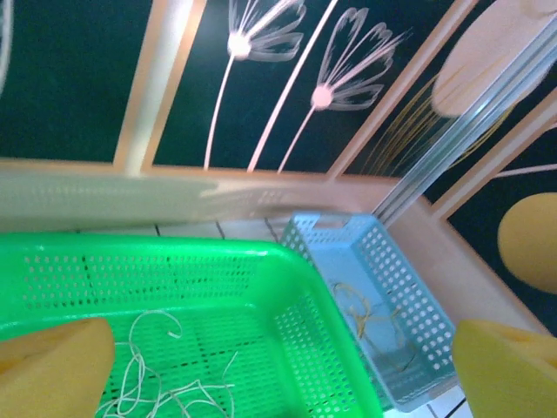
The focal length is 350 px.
### How much reach is still needed along the approach axis to get level with the green basket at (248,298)? Give it in centimeters. No need to be exact.
Approx. 29 cm.

### How far does the green basket sit to either side of the jaws? Give it in centimeters. No need to be exact.
Left by 4 cm.

